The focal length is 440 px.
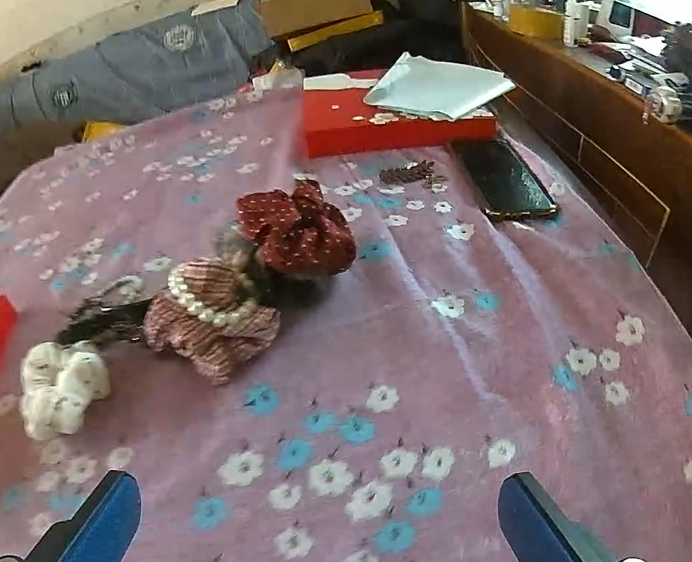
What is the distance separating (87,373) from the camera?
0.907ft

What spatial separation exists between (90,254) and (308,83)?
415mm

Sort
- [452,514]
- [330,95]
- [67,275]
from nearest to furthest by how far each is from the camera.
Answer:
1. [452,514]
2. [67,275]
3. [330,95]

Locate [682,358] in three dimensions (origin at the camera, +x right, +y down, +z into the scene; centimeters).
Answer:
(25.9, 4.7, 26.4)

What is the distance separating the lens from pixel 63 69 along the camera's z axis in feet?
4.861

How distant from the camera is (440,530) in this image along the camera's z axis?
0.697ft

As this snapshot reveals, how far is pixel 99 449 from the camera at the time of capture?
0.868 feet

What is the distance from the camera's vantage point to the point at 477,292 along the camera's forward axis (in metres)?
0.341

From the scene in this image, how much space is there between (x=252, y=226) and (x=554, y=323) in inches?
9.23

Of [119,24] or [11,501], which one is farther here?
[119,24]

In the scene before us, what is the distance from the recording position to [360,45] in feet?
3.985

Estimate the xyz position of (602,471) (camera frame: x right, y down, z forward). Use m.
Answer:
(0.161, 0.110, 0.221)

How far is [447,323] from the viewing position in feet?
1.044

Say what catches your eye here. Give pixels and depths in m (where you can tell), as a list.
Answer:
- purple flowered cloth (399, 355): 0.303 m
- red box lid (392, 128): 0.506 m
- pearl bracelet (217, 300)
- small hair clip (409, 176): 0.465 m
- pink striped scrunchie (206, 334): 0.284 m
- white scrunchie (62, 389): 0.259 m

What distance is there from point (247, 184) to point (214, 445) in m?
0.324

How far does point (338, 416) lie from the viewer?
0.895ft

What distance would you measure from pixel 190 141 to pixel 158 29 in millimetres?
1261

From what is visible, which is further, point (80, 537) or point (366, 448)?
point (366, 448)
